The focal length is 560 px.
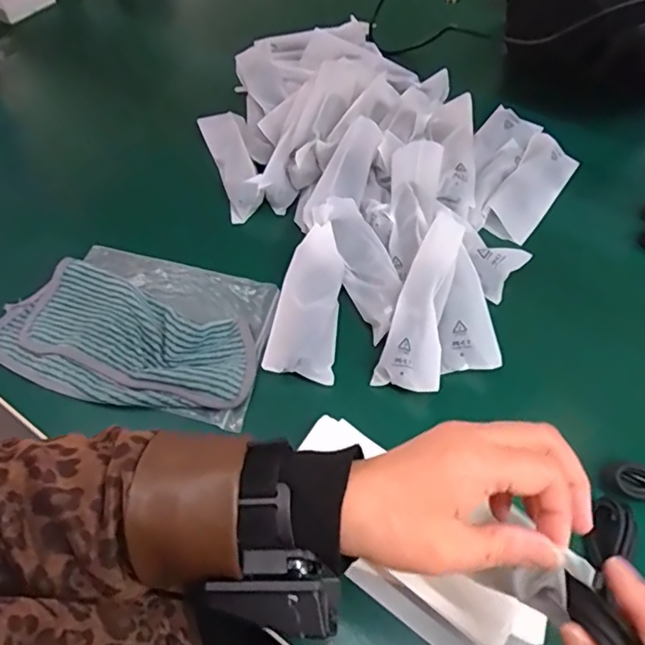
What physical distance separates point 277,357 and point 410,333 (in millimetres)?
113

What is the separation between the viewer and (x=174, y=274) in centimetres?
54.1

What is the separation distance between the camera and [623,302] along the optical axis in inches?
24.00

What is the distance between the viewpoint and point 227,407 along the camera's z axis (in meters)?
0.459

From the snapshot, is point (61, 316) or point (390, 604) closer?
point (390, 604)

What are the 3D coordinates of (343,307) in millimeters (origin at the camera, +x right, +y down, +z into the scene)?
(19, -14, 514)

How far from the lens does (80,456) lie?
0.305m

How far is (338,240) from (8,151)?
0.572 metres

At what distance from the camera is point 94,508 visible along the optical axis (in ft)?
0.951

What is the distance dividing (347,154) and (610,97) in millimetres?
341

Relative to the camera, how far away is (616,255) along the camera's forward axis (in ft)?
1.979

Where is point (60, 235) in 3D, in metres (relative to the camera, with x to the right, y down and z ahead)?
(-0.495, -0.165, 1.048)

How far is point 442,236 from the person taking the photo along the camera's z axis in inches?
19.32

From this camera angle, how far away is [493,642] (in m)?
0.358

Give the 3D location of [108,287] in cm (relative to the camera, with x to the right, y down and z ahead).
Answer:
(-20.2, -3.3, 52.7)

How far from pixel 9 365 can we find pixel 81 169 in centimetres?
58.9

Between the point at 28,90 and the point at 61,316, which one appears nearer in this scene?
the point at 61,316

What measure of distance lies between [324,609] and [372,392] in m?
0.215

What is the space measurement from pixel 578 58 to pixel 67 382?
2.145 feet

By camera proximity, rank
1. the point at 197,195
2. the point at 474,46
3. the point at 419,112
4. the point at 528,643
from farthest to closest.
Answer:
the point at 197,195
the point at 474,46
the point at 419,112
the point at 528,643

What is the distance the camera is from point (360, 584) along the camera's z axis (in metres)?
0.395

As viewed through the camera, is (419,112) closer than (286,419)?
No

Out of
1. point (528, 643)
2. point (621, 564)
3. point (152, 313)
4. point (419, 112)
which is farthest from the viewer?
point (419, 112)
